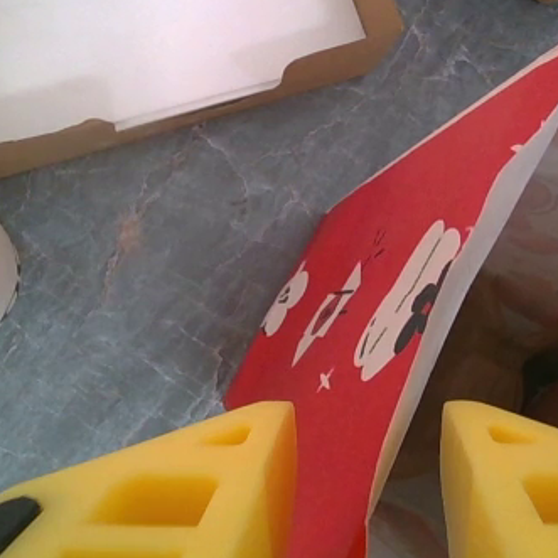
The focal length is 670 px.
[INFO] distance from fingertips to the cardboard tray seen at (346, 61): 25.8 centimetres
